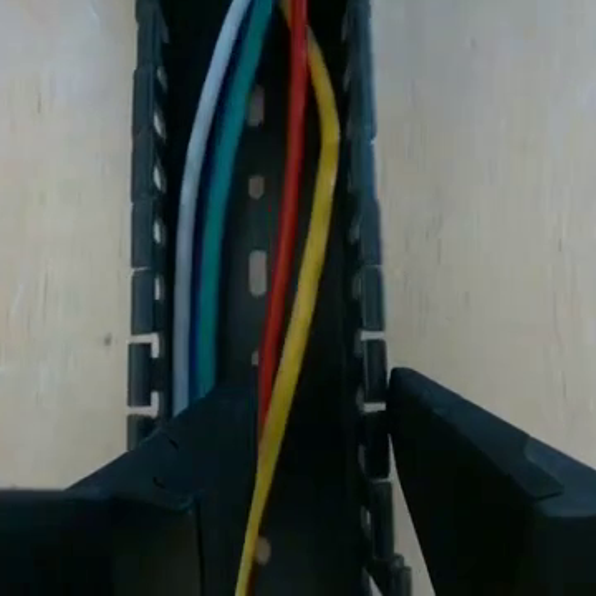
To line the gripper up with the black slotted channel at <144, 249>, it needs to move 4.3 cm left.
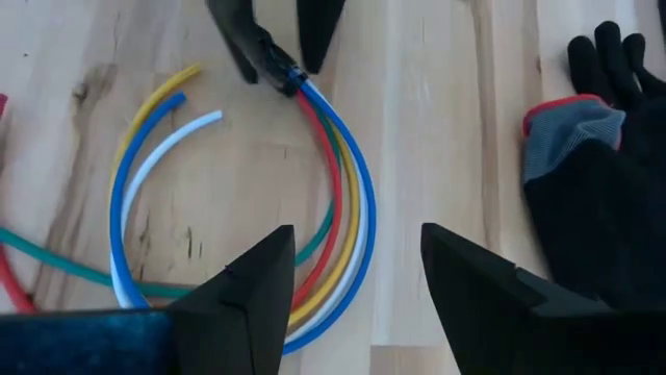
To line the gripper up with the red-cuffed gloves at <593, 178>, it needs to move 15.4 cm right.
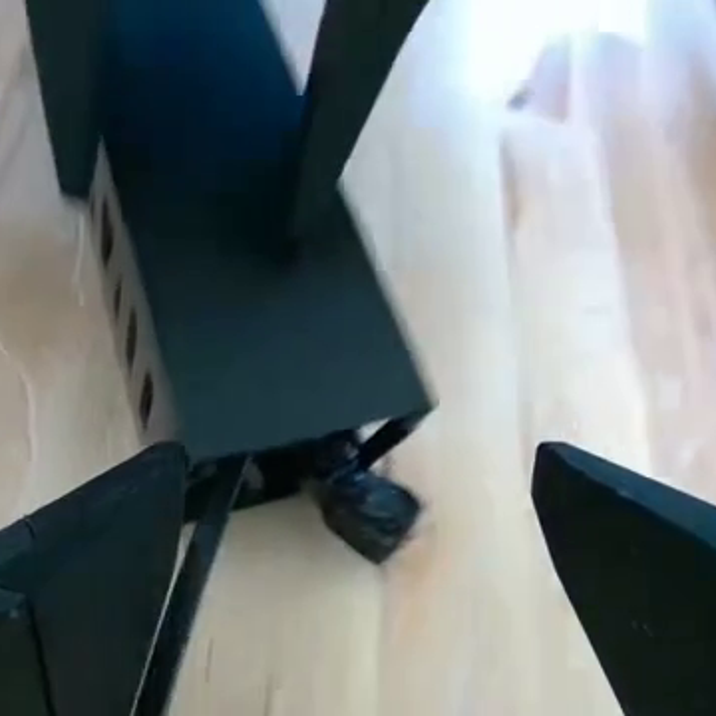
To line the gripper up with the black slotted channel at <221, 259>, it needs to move 2.4 cm left.
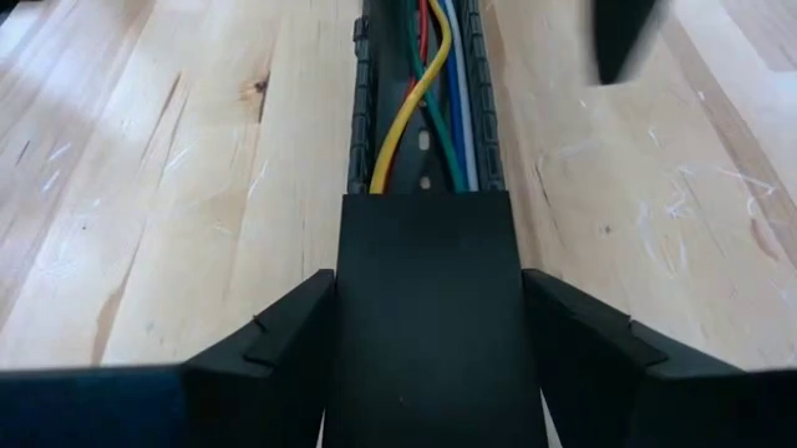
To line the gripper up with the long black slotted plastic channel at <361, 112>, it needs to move 2.3 cm left.
